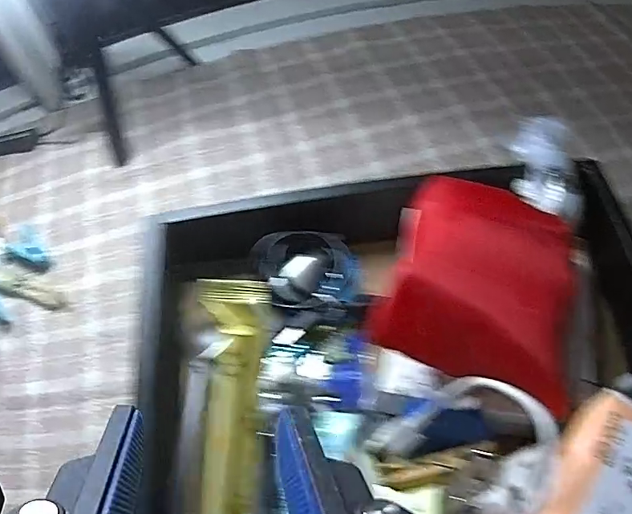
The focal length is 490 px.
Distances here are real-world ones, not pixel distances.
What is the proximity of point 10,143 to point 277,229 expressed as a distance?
1.072 ft

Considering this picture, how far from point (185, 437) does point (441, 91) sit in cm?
35.8

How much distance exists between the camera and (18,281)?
341 mm

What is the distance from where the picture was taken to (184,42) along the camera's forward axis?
0.486 metres

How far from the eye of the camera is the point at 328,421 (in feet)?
0.775

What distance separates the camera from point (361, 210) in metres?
0.320

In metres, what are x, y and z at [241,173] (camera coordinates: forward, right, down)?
(0.389, -0.058, -0.066)

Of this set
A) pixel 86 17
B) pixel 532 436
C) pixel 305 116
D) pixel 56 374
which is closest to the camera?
pixel 532 436

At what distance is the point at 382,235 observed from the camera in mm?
336

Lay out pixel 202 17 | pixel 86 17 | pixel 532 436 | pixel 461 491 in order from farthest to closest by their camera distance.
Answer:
pixel 202 17, pixel 86 17, pixel 532 436, pixel 461 491

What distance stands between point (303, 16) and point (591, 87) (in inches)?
12.32

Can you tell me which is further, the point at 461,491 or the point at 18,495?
the point at 18,495

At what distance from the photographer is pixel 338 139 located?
40.2 cm

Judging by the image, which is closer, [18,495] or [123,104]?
[18,495]

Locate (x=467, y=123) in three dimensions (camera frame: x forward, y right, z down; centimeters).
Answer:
(40.3, 13.4, -11.4)

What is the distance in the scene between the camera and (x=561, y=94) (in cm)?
42.0

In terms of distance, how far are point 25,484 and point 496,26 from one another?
0.610 meters

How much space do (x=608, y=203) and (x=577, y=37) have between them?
0.995 feet

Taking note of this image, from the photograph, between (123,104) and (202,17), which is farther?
(202,17)

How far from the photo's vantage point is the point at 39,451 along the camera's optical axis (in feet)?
0.896

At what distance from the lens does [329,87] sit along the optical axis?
0.439m

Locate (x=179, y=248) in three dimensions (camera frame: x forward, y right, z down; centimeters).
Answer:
(32.6, -9.2, -0.6)

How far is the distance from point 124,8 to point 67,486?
517 millimetres
